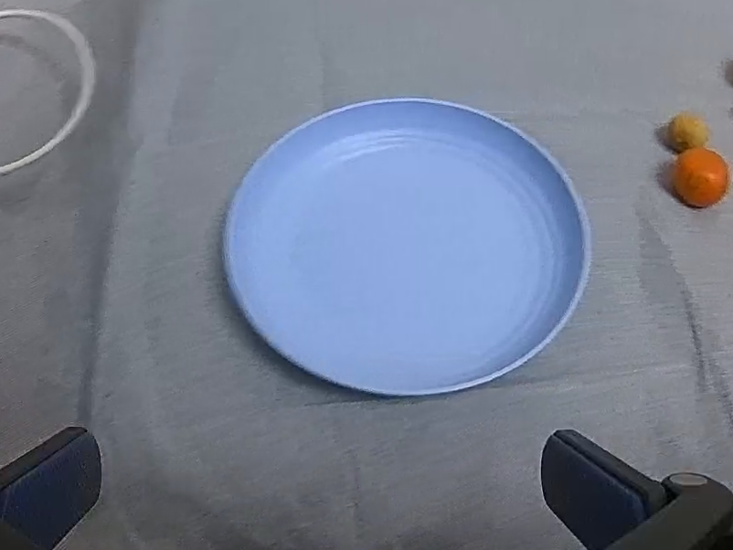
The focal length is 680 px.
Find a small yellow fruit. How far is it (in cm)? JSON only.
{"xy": [688, 132], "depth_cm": 39.9}
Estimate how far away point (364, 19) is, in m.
0.512
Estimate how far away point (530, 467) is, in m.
0.313
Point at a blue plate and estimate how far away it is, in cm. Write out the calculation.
Pixel: (408, 248)
Edges: (225, 247), (589, 247)
Apparent size = 589 − 225 = 364 px
True size ≈ 20.0 cm
Distance from the camera = focal length × true size / apparent size = 680 × 20.0 / 364 = 37.4 cm
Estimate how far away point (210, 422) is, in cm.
34.5
